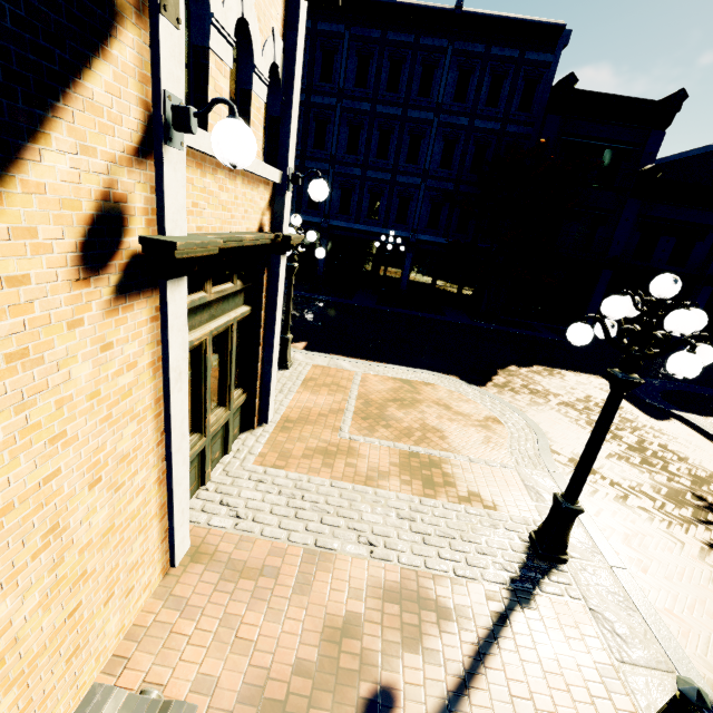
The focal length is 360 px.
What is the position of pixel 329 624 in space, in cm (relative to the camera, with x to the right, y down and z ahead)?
(-27, 266, 354)

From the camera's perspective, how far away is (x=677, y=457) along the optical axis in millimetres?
8195

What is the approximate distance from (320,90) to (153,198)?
65.1ft

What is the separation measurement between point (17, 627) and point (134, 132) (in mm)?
3050

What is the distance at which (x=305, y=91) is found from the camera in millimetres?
18156

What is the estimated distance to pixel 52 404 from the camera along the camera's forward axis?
2029mm

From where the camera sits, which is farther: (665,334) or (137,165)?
(665,334)

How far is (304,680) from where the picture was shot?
3.08 metres

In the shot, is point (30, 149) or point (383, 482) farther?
point (383, 482)

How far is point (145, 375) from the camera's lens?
2.83m

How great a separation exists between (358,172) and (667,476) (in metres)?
18.3

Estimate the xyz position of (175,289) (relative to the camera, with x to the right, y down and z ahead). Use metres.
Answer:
(-1.48, -0.55, 2.91)

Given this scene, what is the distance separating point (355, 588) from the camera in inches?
155

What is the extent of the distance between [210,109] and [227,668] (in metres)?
4.44

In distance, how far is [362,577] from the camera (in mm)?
4055

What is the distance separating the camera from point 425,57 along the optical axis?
680 inches

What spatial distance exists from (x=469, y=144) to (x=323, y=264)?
387 inches

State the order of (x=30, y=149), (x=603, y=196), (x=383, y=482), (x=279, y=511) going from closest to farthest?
(x=30, y=149), (x=279, y=511), (x=383, y=482), (x=603, y=196)

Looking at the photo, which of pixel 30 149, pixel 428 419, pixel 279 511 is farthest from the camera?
pixel 428 419

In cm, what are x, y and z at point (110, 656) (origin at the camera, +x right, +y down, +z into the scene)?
(-209, 256, 304)

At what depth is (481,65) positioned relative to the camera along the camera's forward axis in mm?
17094

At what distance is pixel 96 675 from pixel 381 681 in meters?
2.36

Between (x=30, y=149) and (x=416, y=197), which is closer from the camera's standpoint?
(x=30, y=149)
